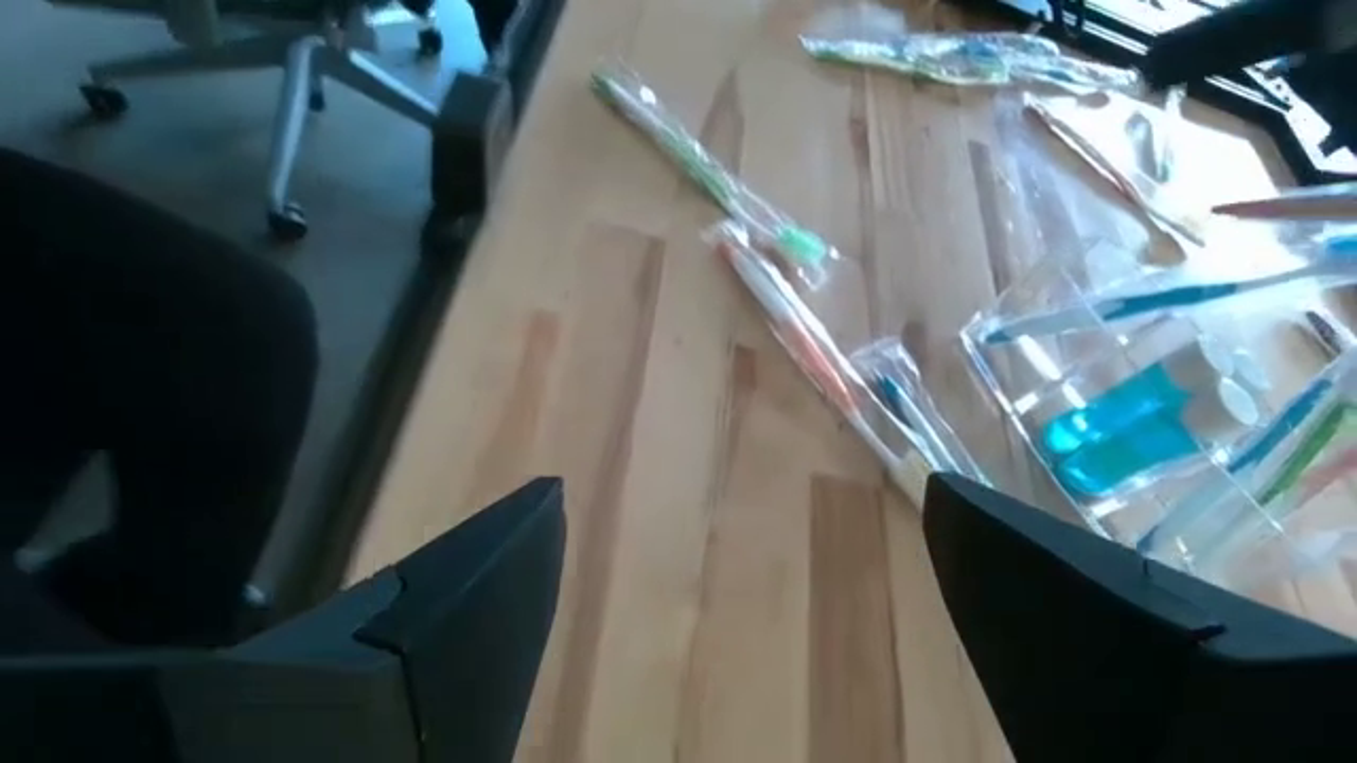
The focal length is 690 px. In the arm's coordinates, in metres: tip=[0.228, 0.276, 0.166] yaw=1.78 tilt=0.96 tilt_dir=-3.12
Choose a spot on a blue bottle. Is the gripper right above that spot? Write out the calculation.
Blue bottle: pixel (1156, 391)
Where the gripper would land: (598, 678)
Offset right in the picture ≈ 0.255 m
Offset up in the picture ≈ 0.132 m
Picture right, in the arm's axes = (cos(yaw), sin(yaw)) = (cos(1.78), sin(1.78)) = (-0.208, 0.978)
Picture up, in the arm's axes = (-sin(yaw), cos(yaw)) = (-0.978, -0.208)
Move = offset right × picture right + offset up × picture up = 0.255 × (-0.208, 0.978) + 0.132 × (-0.978, -0.208) = (-0.182, 0.222) m
Target = tip + move = (0.228, 0.276) + (-0.182, 0.222) = (0.046, 0.498) m
Distance to move = √((-0.182)² + 0.222²) = 0.287 m
Lined up (within 0.02 m)? 0.287 ≥ 0.02, so no
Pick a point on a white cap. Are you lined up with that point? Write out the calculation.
White cap: pixel (1222, 410)
Where the gripper would land: (598, 678)
Offset right in the picture ≈ 0.265 m
Offset up in the picture ≈ 0.112 m
Picture right, in the arm's axes = (cos(yaw), sin(yaw)) = (cos(1.78), sin(1.78)) = (-0.208, 0.978)
Picture up, in the arm's axes = (-sin(yaw), cos(yaw)) = (-0.978, -0.208)
Move = offset right × picture right + offset up × picture up = 0.265 × (-0.208, 0.978) + 0.112 × (-0.978, -0.208) = (-0.165, 0.236) m
Target = tip + move = (0.228, 0.276) + (-0.165, 0.236) = (0.063, 0.512) m
Distance to move = √((-0.165)² + 0.236²) = 0.288 m
Lined up (within 0.02 m)? 0.288 ≥ 0.02, so no
